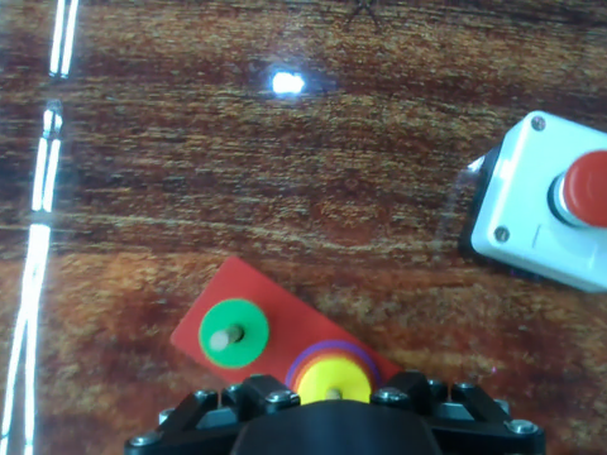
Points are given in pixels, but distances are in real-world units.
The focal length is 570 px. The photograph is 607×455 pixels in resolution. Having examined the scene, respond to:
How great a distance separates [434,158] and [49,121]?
22.4cm

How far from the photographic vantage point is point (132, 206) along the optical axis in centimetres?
33.6

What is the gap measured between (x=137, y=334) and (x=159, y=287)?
2.8 centimetres

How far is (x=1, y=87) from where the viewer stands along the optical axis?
347 mm

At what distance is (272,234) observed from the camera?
1.085 ft

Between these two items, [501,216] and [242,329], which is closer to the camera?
[501,216]

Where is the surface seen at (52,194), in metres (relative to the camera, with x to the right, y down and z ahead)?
(-0.143, -0.019, 0.339)

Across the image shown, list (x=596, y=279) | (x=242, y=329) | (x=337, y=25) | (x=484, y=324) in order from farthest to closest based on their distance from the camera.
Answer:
(x=337, y=25) → (x=484, y=324) → (x=242, y=329) → (x=596, y=279)

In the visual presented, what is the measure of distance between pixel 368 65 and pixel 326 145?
55 mm

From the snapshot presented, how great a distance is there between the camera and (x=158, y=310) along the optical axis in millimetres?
329

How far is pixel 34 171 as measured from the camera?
34.1 centimetres

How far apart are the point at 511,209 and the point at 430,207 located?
7.3 centimetres

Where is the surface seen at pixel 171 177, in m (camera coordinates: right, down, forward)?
(-0.076, -0.029, 0.337)

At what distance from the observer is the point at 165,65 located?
13.55 inches

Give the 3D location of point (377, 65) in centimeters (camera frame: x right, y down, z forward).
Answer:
(4.4, -9.7, 33.8)

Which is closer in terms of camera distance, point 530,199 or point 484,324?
point 530,199

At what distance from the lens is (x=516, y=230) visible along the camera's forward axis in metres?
0.258

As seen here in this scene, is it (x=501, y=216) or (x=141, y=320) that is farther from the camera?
(x=141, y=320)

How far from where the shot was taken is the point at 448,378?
0.317m

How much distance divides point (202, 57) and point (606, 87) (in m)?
0.241

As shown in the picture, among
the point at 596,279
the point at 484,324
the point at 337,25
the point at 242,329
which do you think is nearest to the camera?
the point at 596,279

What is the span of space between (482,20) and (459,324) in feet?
0.597

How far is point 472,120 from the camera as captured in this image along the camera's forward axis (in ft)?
1.089
